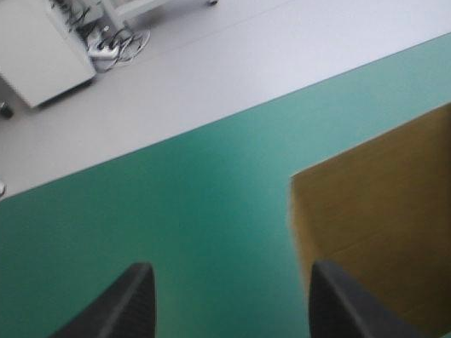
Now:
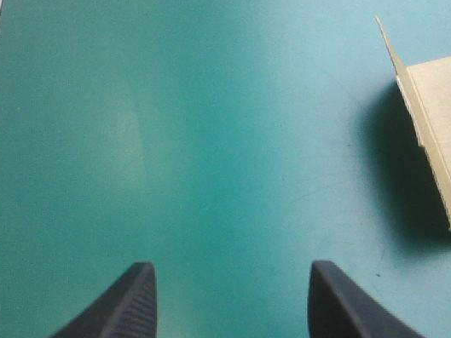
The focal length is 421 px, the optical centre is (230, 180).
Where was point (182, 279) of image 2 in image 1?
out of view
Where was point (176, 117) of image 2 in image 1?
hidden
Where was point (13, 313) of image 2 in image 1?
out of view
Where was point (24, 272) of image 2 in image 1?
out of view
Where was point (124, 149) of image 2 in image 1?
hidden
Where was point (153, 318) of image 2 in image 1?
on the gripper
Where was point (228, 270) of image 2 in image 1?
out of view
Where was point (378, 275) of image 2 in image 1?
out of view
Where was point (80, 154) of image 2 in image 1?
out of view
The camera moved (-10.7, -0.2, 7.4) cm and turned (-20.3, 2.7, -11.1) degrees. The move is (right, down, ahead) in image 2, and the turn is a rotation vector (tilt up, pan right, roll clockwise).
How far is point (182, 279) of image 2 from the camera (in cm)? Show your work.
In image 1: out of view, so can't triangulate
Estimated depth ≈ 37.5 cm
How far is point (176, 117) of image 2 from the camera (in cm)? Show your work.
In image 1: hidden, so can't triangulate
Estimated depth ≈ 43.1 cm
